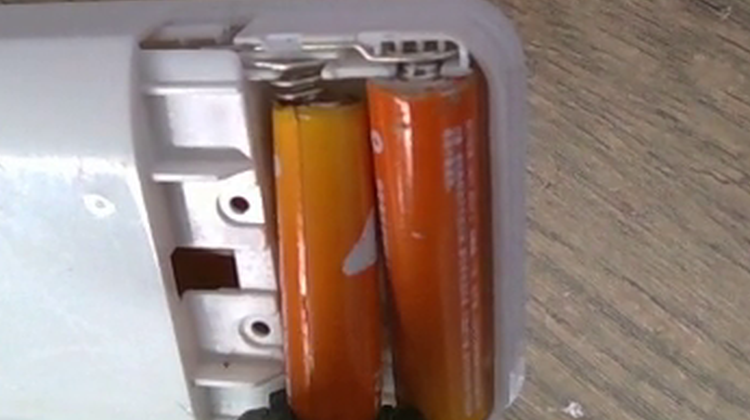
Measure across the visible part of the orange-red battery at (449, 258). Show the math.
Real size ≈ 1.1 cm
Opposite edges: (386, 264), (487, 255)
Size in pixels = √((487 - 386)² + (264 - 255)²) = 101 px
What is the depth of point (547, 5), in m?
0.198
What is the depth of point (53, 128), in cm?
8.4
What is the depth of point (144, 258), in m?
0.089
